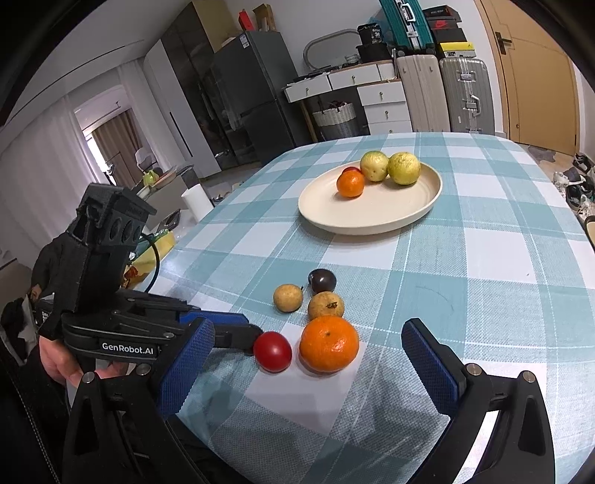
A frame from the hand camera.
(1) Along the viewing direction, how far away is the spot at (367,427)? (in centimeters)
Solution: 11.3
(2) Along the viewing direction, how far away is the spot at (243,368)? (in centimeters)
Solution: 17.6
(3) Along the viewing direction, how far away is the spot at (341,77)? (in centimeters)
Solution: 129.8
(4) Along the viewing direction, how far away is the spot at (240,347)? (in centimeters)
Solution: 16.4
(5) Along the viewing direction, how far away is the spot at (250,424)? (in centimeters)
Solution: 13.5
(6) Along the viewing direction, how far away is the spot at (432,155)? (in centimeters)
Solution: 36.1
